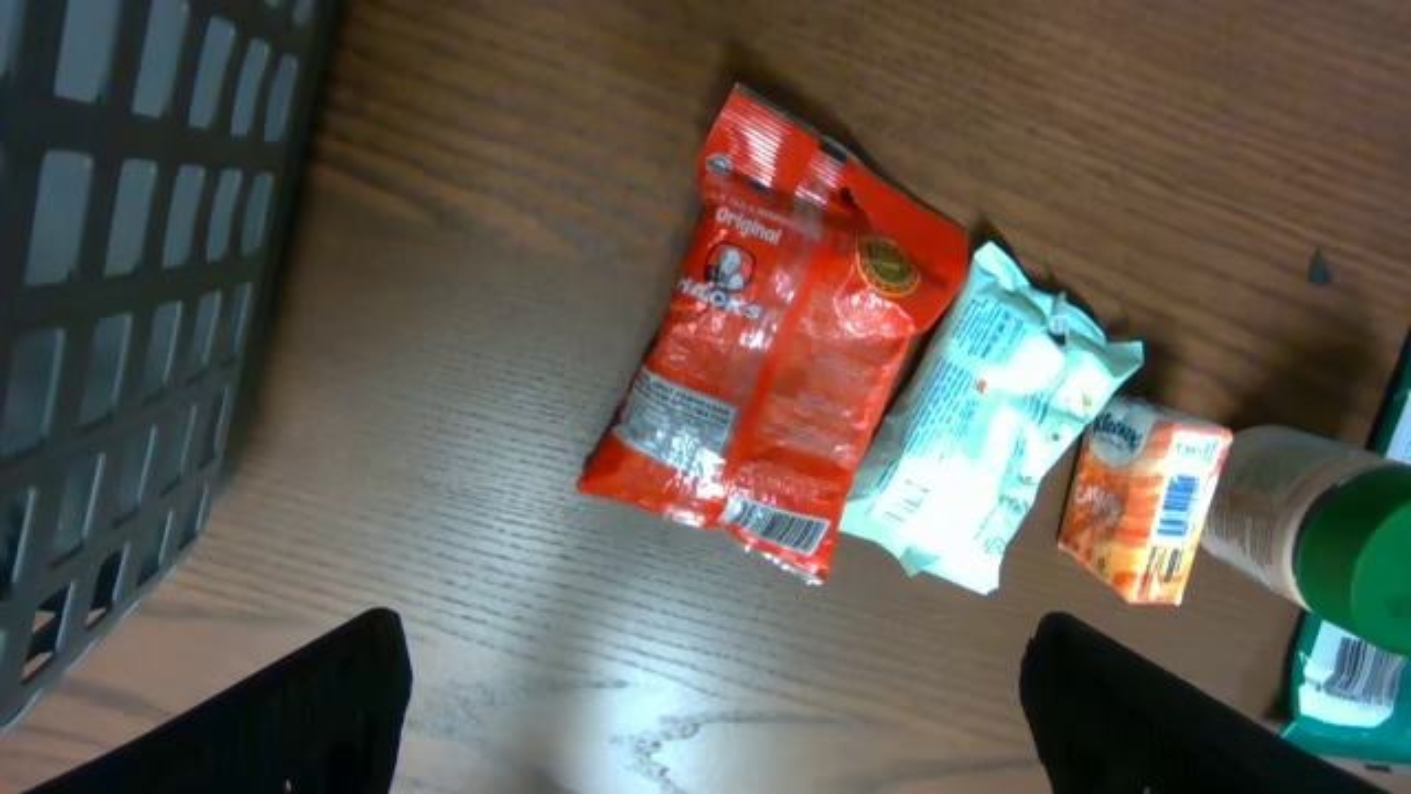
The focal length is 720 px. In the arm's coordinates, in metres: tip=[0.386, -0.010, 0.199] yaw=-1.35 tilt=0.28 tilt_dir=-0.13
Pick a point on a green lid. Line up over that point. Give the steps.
Green lid: at (1354, 543)
Where the gripper would land: (659, 397)
Gap right in the picture ≈ 0.246 m
Gap up in the picture ≈ -0.046 m
Picture right, in the arm's axes = (cos(yaw), sin(yaw)) = (cos(-1.35), sin(-1.35)) = (0.219, -0.976)
Picture up, in the arm's axes = (-sin(yaw), cos(yaw)) = (0.976, 0.219)
Move = gap right * picture right + gap up * picture up = 0.246 * (0.219, -0.976) + (-0.046) * (0.976, 0.219) = (0.009, -0.250) m
New position = tip + move = (0.386, -0.010) + (0.009, -0.250) = (0.395, -0.260) m
Distance to move = sqrt(0.009^2 + (-0.250)^2) = 0.250 m
Already lined up (within 0.02 m)? 0.250 >= 0.02, so no
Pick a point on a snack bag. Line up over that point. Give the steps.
Snack bag: at (825, 263)
Where the gripper would land: (659, 397)
Gap right in the picture ≈ 0.059 m
Gap up in the picture ≈ 0.049 m
Picture right, in the arm's axes = (cos(yaw), sin(yaw)) = (cos(-1.35), sin(-1.35)) = (0.219, -0.976)
Picture up, in the arm's axes = (-sin(yaw), cos(yaw)) = (0.976, 0.219)
Move = gap right * picture right + gap up * picture up = 0.059 * (0.219, -0.976) + 0.049 * (0.976, 0.219) = (0.061, -0.047) m
New position = tip + move = (0.386, -0.010) + (0.061, -0.047) = (0.447, -0.057) m
Distance to move = sqrt(0.061^2 + (-0.047)^2) = 0.077 m
Already lined up (within 0.02 m)? 0.077 >= 0.02, so no
